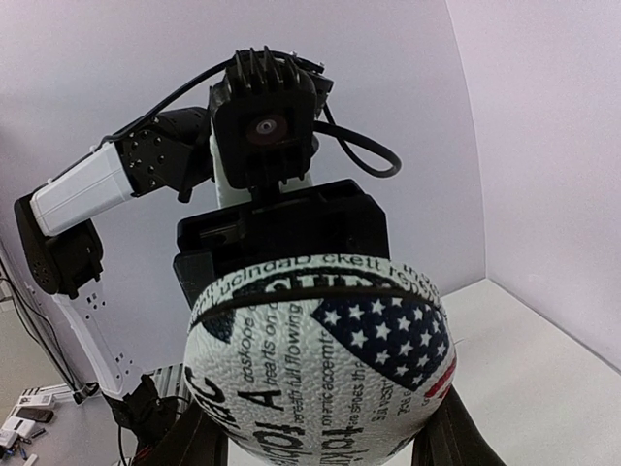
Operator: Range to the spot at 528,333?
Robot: Roughly 20.7 inches.
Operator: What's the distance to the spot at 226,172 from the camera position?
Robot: Roughly 5.1 inches.
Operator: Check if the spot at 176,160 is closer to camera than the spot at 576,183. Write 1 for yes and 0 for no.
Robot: 1
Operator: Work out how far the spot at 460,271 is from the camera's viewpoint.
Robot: Roughly 30.1 inches.
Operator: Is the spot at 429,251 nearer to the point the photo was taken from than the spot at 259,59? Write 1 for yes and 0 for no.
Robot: 0
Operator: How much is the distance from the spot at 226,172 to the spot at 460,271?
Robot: Roughly 30.4 inches.
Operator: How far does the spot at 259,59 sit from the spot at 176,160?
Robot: Roughly 5.8 inches.
